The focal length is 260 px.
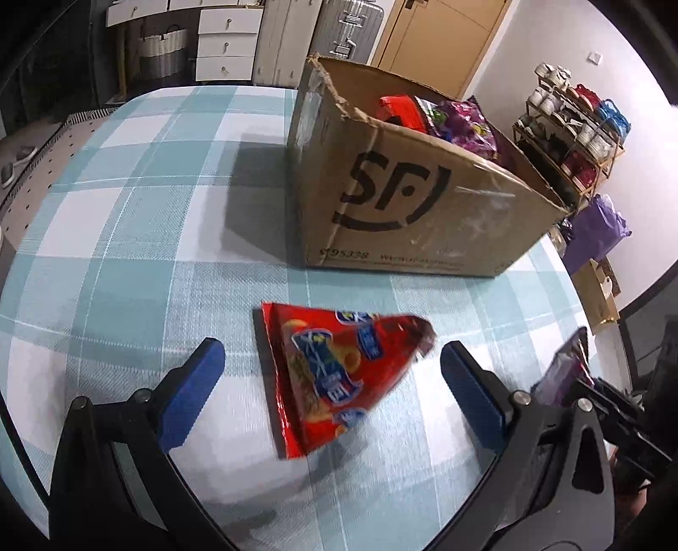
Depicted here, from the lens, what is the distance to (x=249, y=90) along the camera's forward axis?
336mm

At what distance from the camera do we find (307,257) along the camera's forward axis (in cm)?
16.6

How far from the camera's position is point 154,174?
19.0 centimetres

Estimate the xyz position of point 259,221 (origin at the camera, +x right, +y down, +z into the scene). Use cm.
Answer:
(-5.5, -3.3, 19.0)

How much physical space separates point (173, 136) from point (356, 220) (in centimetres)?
24.6

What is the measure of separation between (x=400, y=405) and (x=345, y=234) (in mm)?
109

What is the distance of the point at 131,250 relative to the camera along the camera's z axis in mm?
147

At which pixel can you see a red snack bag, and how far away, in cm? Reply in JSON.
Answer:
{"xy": [340, 373], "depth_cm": 9.8}

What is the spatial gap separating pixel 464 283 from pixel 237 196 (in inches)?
8.20

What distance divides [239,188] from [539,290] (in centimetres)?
35.2

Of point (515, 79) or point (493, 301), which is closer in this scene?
point (493, 301)

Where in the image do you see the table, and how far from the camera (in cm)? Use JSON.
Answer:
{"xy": [126, 237], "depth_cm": 15.1}

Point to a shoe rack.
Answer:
(575, 131)

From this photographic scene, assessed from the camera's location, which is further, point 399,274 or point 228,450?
point 399,274

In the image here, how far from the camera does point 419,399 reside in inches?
5.67

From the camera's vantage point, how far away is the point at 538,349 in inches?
7.69

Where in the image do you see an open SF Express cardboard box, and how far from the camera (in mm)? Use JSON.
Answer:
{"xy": [415, 212], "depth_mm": 137}

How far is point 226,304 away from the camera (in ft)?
0.49

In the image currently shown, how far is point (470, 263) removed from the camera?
0.19 metres

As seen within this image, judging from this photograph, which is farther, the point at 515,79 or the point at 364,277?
the point at 515,79

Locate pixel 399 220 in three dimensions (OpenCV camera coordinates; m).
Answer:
(0.038, -0.025, 0.141)
